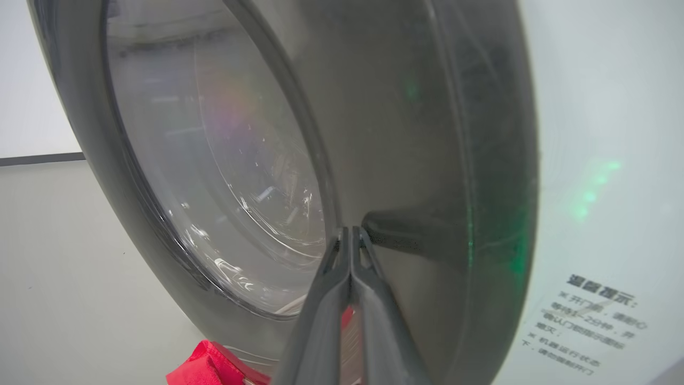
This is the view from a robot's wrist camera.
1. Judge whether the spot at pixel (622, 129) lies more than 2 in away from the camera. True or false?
True
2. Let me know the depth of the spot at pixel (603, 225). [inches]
4.3
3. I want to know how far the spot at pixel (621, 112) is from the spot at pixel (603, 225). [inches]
1.9
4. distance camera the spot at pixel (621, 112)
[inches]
3.5
